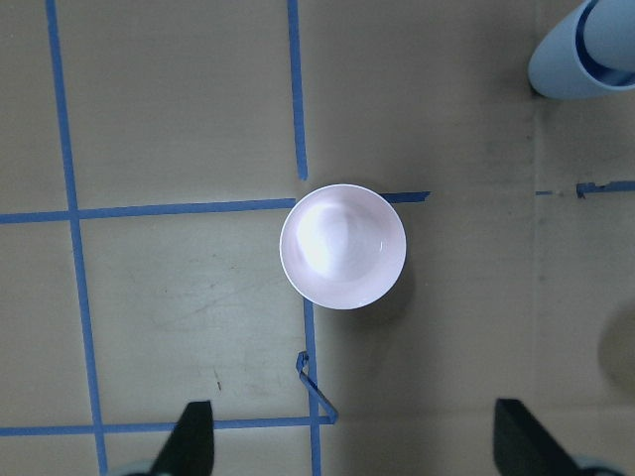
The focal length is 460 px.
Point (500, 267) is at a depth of 48 centimeters.
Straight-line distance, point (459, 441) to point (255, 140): 39 centimeters.
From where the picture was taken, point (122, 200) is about 47 centimeters away.
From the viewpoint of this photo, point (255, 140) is 46 centimeters away.
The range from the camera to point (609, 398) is 49 centimeters.
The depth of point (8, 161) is 47 centimeters.
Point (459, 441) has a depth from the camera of 50 centimeters.
